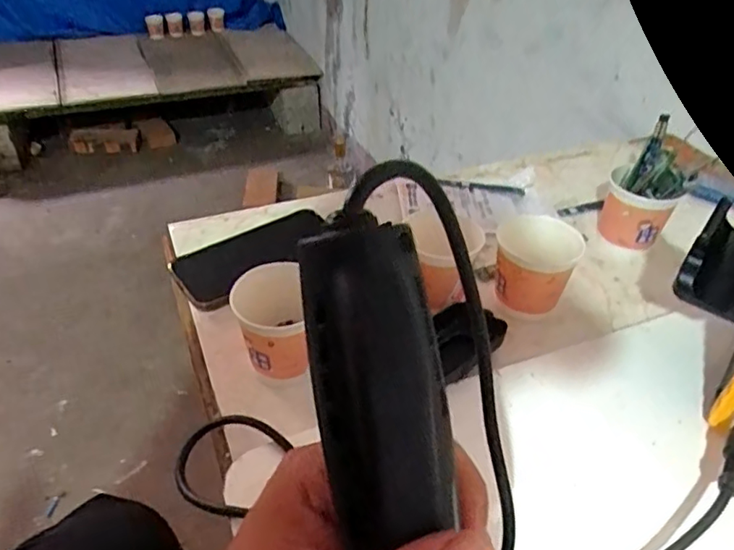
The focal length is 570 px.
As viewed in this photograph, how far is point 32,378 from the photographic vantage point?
1.260 metres

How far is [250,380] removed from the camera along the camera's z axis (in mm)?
426

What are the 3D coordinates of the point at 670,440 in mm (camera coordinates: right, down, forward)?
(211, 115, 393)

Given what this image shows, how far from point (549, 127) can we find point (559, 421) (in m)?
0.788

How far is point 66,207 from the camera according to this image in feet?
5.396

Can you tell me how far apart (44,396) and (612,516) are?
124.4cm

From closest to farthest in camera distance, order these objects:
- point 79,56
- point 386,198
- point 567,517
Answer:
point 567,517 → point 386,198 → point 79,56

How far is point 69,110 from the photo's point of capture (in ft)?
6.104

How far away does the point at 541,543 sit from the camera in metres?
0.330

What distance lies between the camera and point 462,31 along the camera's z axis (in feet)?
4.222

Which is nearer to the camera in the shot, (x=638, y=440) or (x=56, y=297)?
(x=638, y=440)

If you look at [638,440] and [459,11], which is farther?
[459,11]

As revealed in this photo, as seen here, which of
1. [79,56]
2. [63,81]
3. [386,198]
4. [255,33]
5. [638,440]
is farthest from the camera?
[255,33]

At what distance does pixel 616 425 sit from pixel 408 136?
127.2cm

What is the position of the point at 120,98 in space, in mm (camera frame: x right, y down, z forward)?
(-828, -595, 1900)

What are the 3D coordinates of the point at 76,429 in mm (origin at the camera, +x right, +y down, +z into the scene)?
(-592, 315, 1151)

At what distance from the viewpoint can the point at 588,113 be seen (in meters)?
0.975

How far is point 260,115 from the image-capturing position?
7.273 feet

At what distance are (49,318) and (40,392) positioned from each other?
0.230 metres

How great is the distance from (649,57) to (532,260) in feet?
1.877

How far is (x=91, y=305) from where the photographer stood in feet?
4.726

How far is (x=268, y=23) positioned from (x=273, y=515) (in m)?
2.649

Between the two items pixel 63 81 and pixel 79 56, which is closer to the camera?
pixel 63 81
